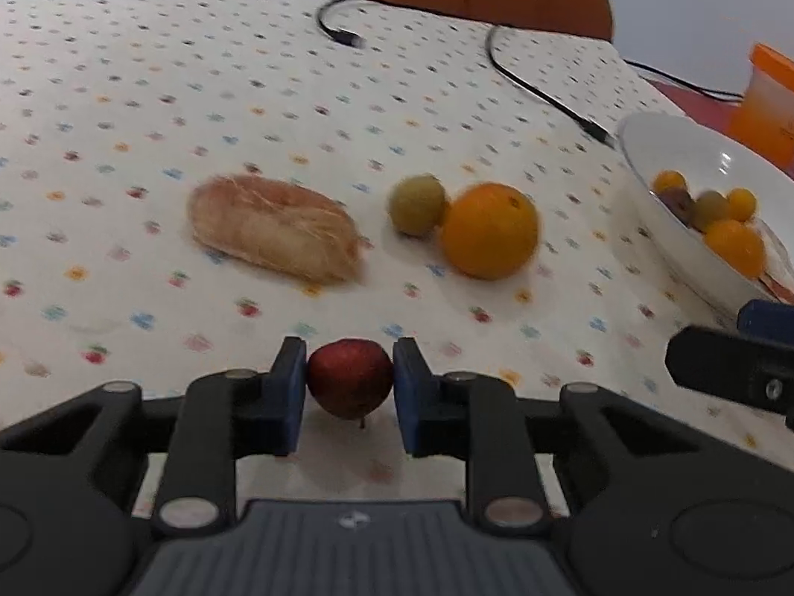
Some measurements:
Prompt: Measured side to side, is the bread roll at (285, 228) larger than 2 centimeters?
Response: yes

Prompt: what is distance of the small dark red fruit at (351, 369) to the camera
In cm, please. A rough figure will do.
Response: 13 centimeters

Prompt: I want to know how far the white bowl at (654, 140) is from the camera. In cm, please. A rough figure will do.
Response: 32 centimeters

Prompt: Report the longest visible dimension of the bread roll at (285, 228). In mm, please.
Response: 71 millimeters

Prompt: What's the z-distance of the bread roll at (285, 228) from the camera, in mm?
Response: 210 millimeters

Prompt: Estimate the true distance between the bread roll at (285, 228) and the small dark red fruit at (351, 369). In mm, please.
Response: 87 millimeters

